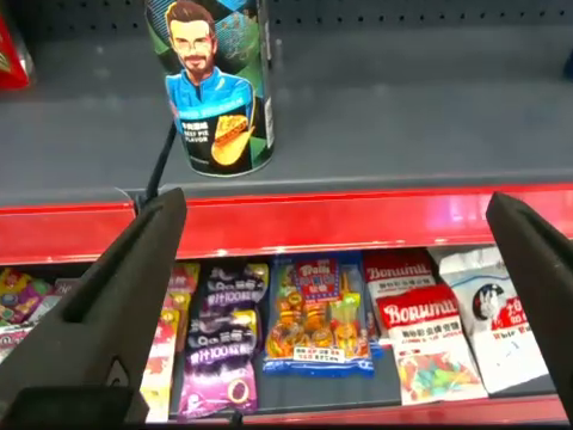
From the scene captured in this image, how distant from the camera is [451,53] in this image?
416 mm

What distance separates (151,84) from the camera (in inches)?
15.45

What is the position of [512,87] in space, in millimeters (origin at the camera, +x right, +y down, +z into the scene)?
(212, -119, 354)

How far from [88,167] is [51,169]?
0.027 meters

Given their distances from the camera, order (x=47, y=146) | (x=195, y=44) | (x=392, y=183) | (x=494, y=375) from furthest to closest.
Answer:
(x=494, y=375) → (x=47, y=146) → (x=392, y=183) → (x=195, y=44)

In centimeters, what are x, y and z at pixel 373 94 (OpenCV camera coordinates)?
(7.9, -10.9, 35.4)

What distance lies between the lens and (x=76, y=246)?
281 mm

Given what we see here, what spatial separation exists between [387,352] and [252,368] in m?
0.209

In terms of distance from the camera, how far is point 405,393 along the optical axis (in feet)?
1.829

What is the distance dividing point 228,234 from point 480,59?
0.332 m

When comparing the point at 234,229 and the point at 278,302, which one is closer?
the point at 234,229

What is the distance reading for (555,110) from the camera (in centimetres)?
32.1

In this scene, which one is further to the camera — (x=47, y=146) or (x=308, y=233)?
(x=47, y=146)

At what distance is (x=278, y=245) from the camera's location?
10.64 inches

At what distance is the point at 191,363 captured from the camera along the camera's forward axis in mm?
603

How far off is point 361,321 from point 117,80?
1.548ft

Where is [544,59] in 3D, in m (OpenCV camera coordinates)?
(0.273, -0.165, 0.396)

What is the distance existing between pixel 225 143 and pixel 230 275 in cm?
47.9

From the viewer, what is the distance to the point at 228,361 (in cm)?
59.6

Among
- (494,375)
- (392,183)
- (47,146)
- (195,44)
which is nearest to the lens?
(195,44)

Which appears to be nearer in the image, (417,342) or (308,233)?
(308,233)

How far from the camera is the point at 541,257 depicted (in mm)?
95

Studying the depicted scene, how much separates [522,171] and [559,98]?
13.4 cm
